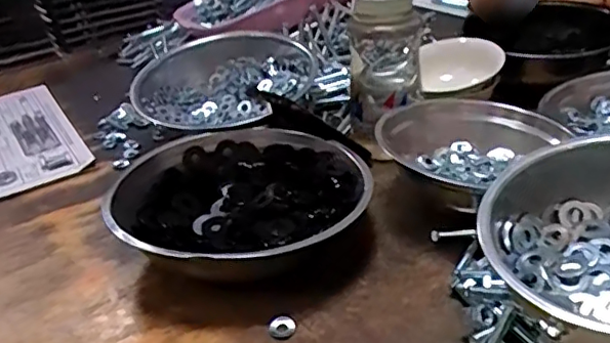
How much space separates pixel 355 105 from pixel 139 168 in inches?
10.94

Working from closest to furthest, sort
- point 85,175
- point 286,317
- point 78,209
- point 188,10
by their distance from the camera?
point 286,317 < point 78,209 < point 85,175 < point 188,10

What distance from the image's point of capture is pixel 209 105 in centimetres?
89.1

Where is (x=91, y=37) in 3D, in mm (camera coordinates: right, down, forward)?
(-498, -314, 1405)

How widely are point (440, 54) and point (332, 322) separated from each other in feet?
1.537

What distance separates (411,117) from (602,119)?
0.267m

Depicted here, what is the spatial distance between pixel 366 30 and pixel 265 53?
285mm

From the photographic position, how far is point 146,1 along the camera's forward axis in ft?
4.943

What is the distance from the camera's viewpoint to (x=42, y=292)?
23.03 inches

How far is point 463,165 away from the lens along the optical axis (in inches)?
28.04

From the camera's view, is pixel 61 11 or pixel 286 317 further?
pixel 61 11

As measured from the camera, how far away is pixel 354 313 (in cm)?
53.4

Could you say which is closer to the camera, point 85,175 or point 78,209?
point 78,209

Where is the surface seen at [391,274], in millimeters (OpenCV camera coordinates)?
(82, 99, 576)

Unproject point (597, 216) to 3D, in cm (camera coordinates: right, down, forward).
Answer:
(22.1, 3.4, 46.1)

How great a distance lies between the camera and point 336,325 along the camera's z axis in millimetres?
525

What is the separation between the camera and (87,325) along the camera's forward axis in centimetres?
54.6

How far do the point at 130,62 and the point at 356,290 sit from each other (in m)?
0.850

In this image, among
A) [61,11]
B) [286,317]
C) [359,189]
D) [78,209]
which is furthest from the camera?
[61,11]

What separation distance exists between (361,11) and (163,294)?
15.34 inches

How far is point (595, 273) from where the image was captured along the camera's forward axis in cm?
41.1

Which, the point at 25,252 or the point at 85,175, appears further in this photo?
the point at 85,175

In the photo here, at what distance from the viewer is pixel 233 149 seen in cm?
73.3
